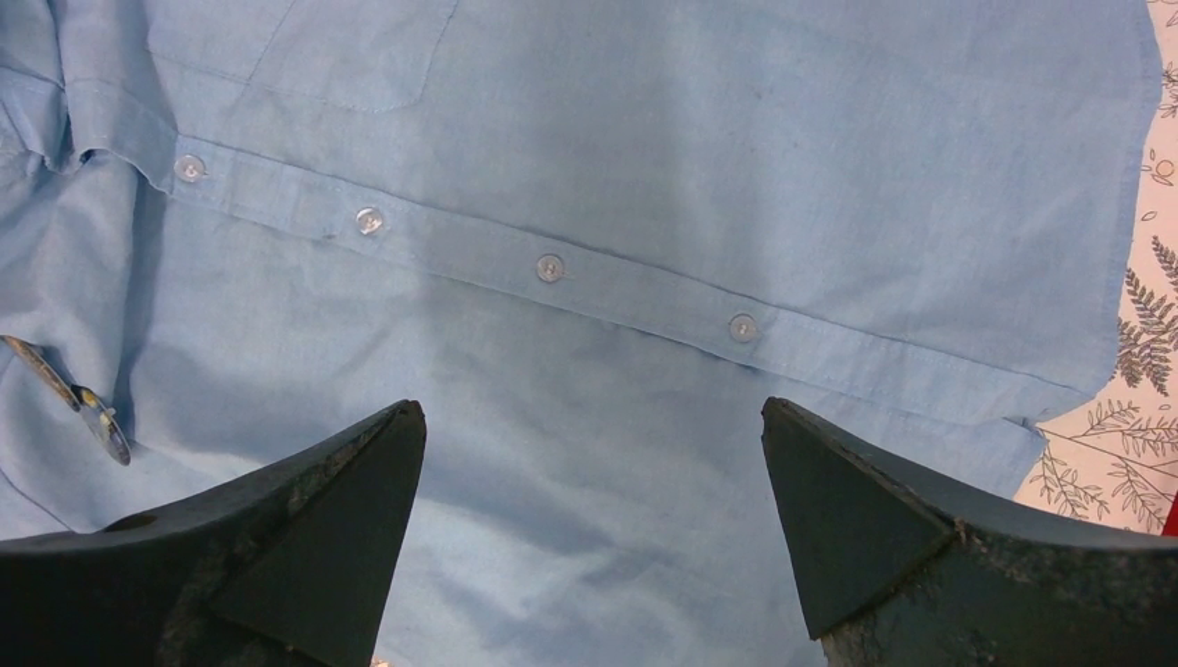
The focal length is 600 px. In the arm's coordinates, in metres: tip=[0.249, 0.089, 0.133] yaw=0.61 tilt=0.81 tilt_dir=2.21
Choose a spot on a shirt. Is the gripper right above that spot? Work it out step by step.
Shirt: pixel (586, 221)
Going straight down, the gripper lands at: (603, 363)
Offset right in the picture ≈ -0.006 m
Offset up in the picture ≈ 0.064 m
Picture right, in the arm's axes = (cos(yaw), sin(yaw)) = (cos(0.61), sin(0.61)) = (0.820, 0.573)
Picture up, in the arm's axes = (-sin(yaw), cos(yaw)) = (-0.573, 0.820)
Move = offset right · picture right + offset up · picture up = -0.006 · (0.820, 0.573) + 0.064 · (-0.573, 0.820) = (-0.042, 0.049) m
Target = tip + move = (0.249, 0.089) + (-0.042, 0.049) = (0.207, 0.138) m
Distance to move = √((-0.042)² + 0.049²) = 0.065 m
Lined up (within 0.02 m)? 0.065 ≥ 0.02, so no
